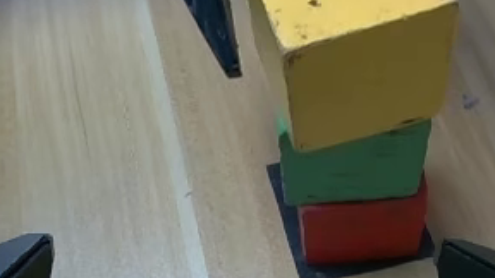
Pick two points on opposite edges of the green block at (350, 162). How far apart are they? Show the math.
Real size ≈ 4.0 cm
Opposite edges: (281, 161), (424, 164)
Apparent size = √((424 − 281)² + (164 − 161)²) = 143 px
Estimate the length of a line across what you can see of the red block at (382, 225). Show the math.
Real size ≈ 3.9 cm
Opposite edges: (303, 244), (425, 215)
Apparent size = √((425 − 303)² + (244 − 215)²) = 125 px
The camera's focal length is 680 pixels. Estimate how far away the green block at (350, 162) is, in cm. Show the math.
Distance from the camera = focal length × real size ÷ apparent size = 680 × 4.0 ÷ 143 = 19.0 cm
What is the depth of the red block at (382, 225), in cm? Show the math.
Distance from the camera = focal length × real size ÷ apparent size = 680 × 3.9 ÷ 125 = 21.2 cm
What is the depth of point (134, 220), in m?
0.263
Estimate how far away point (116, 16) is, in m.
0.324
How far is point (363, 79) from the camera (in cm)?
15.9
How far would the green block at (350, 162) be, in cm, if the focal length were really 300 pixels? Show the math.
Distance from the camera = focal length × real size ÷ apparent size = 300 × 4.0 ÷ 143 = 8.4 cm
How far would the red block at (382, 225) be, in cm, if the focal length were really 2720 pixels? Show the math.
Distance from the camera = focal length × real size ÷ apparent size = 2720 × 3.9 ÷ 125 = 84.9 cm
